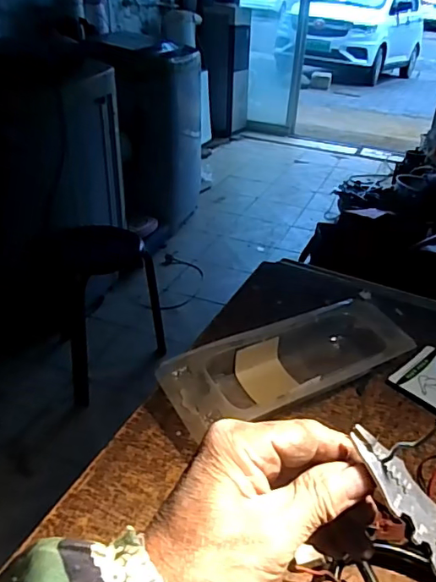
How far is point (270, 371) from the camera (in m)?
0.467
